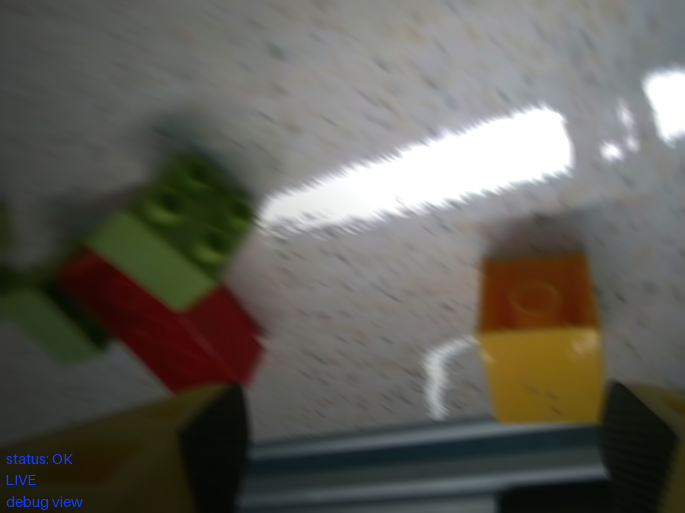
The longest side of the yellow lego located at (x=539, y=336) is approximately 48 millimeters.
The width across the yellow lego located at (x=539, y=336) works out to 31 millimeters.
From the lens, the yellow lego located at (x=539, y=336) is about 137 millimeters away.
